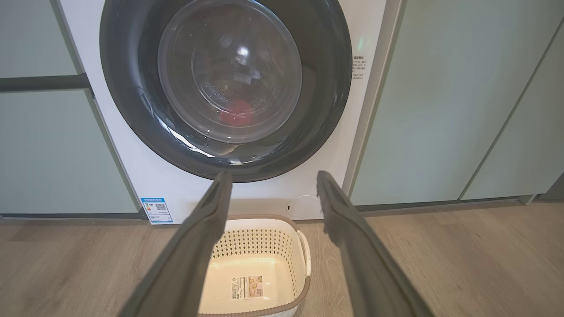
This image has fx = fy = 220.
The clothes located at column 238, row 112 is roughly 6.6 centimeters across.
